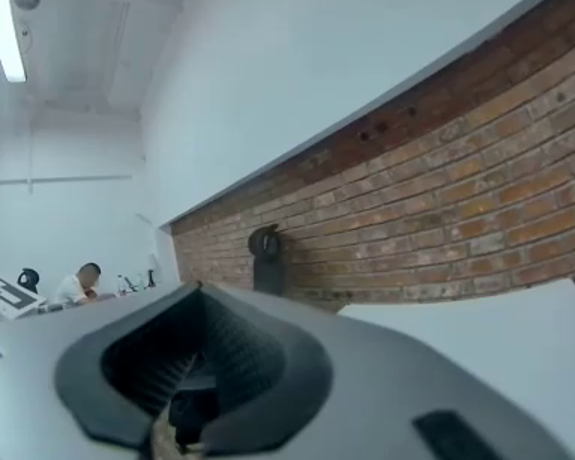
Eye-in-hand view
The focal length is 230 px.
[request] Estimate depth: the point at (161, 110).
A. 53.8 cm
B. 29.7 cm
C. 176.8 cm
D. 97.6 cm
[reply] C. 176.8 cm
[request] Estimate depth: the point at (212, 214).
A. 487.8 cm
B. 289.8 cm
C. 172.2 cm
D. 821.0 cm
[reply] C. 172.2 cm
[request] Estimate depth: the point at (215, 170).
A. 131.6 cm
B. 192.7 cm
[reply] A. 131.6 cm
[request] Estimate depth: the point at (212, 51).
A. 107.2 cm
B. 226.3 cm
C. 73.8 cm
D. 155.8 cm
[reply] A. 107.2 cm
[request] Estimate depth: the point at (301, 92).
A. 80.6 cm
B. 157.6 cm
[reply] A. 80.6 cm
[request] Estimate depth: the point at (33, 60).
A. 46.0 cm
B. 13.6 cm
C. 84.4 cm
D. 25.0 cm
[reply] C. 84.4 cm
